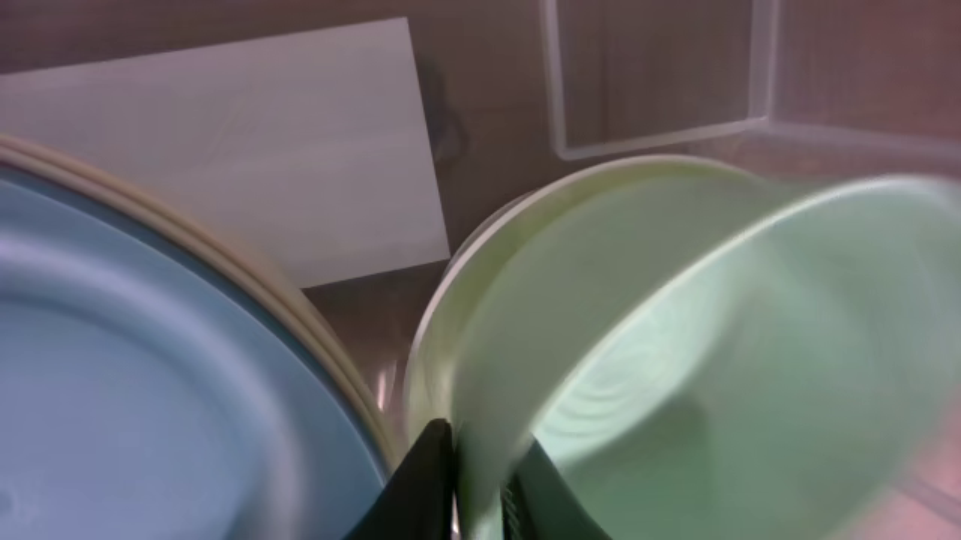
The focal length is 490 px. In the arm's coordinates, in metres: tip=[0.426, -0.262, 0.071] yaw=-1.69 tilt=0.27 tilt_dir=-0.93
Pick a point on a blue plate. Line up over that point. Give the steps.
Blue plate: at (185, 435)
Spot straight below the gripper: (437, 313)
Offset right in the image ≈ -0.075 m
Offset up in the image ≈ -0.025 m
Image right, in the arm's axes = (cos(yaw), sin(yaw)) = (cos(-1.69), sin(-1.69)) = (-0.119, -0.993)
Image up, in the arm's axes = (-sin(yaw), cos(yaw)) = (0.993, -0.119)
Move = offset right × image right + offset up × image up = -0.075 × (-0.119, -0.993) + (-0.025) × (0.993, -0.119) = (-0.016, 0.077) m
Goal = tip + move = (0.426, -0.262) + (-0.016, 0.077) = (0.410, -0.185) m
Distance to move = √((-0.016)² + 0.077²) = 0.079 m
Lined up to begin with (within 0.02 m)? 0.079 ≥ 0.02, so no
